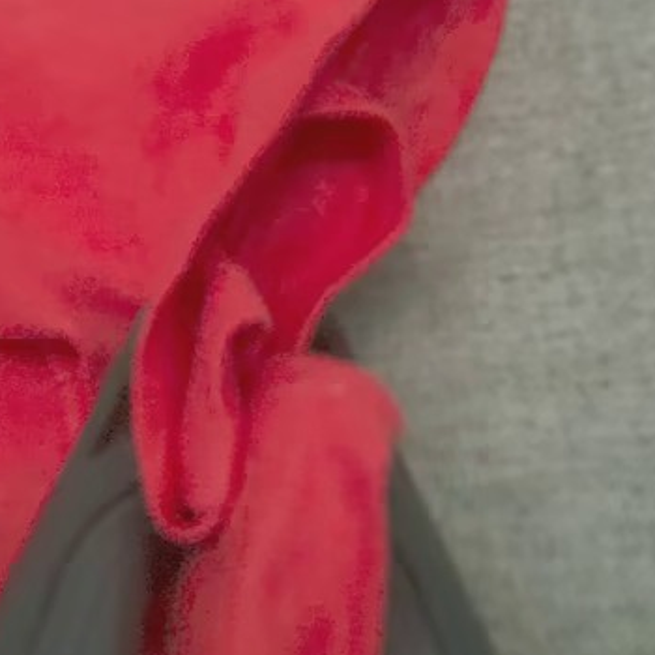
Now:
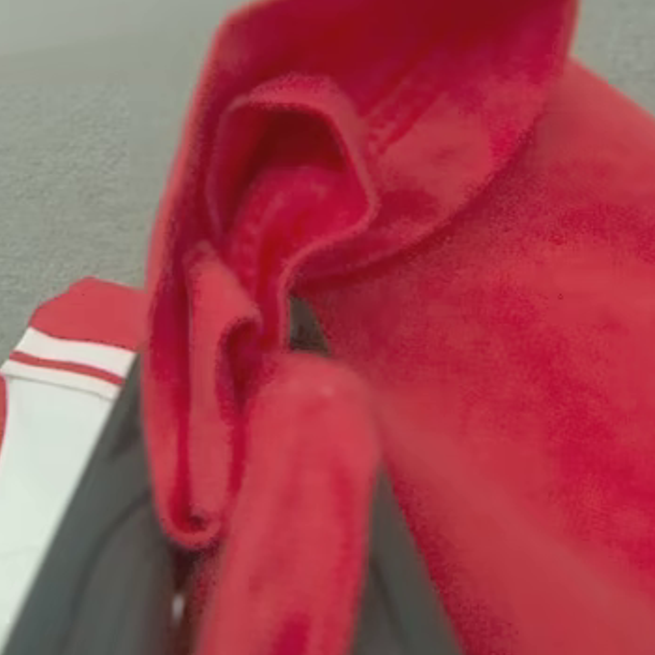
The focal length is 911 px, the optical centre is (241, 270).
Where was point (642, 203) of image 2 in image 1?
moved
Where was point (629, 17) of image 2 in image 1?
out of view
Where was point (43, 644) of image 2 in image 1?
on the gripper
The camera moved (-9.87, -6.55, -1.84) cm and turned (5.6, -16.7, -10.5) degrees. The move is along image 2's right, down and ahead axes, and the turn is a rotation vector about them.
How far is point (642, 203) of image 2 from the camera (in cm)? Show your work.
Same point in image 1: it moved, so can't triangulate
Estimated depth ≈ 12.7 cm
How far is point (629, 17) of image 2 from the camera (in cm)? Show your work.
Same point in image 1: out of view, so can't triangulate
Estimated depth ≈ 29.7 cm
